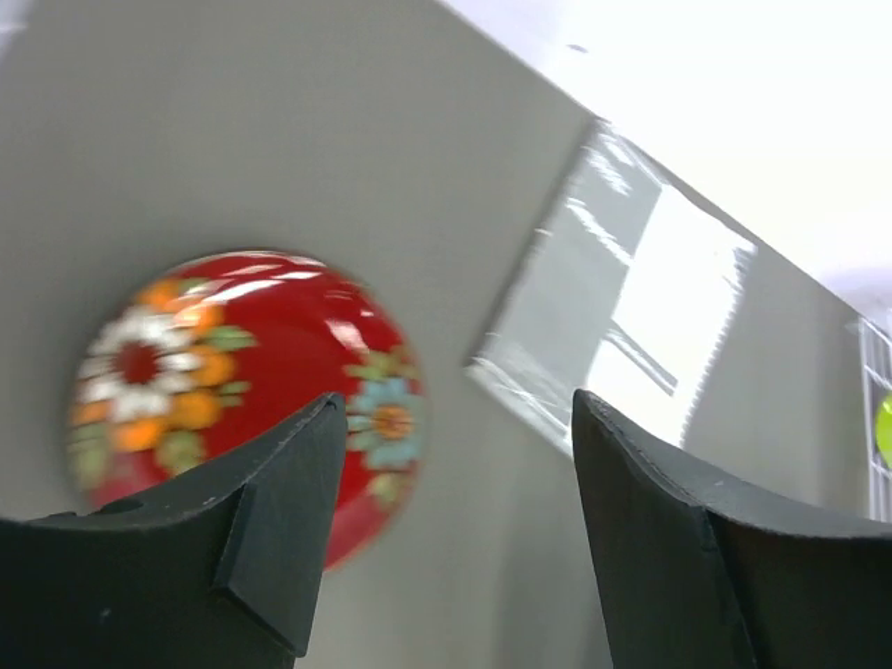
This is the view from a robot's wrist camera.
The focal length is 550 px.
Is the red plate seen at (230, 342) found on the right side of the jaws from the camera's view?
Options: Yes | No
No
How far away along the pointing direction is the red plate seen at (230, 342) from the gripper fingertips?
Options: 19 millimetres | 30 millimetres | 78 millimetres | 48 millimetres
78 millimetres
